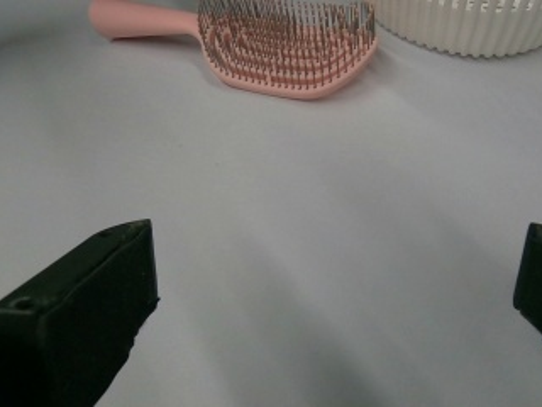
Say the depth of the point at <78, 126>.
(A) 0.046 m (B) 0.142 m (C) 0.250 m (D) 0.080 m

(C) 0.250 m

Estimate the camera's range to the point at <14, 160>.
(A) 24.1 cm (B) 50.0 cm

(A) 24.1 cm

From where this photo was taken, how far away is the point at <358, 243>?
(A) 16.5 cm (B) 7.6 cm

(A) 16.5 cm

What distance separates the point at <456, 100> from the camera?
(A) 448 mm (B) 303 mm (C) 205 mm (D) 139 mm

(C) 205 mm

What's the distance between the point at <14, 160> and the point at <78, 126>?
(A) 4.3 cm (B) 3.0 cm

(A) 4.3 cm

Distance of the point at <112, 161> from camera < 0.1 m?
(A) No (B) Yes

(A) No

